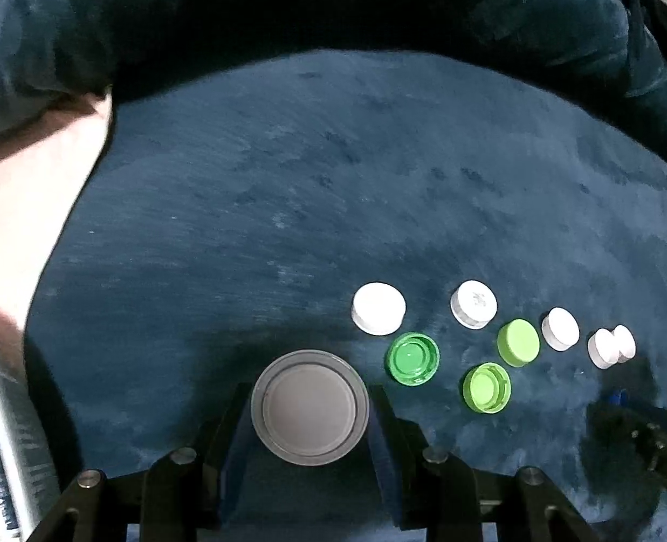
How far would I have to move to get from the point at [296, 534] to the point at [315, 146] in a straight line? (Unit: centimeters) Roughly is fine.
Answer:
Somewhere around 26cm.
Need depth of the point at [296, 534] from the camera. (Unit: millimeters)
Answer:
134mm or so.
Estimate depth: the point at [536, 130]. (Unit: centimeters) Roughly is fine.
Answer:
30cm or so.
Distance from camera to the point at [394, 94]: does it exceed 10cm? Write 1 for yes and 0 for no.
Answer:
1
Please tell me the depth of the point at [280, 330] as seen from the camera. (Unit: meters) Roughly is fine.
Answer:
0.18m from the camera.
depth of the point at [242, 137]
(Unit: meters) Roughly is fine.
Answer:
I'd estimate 0.25m.
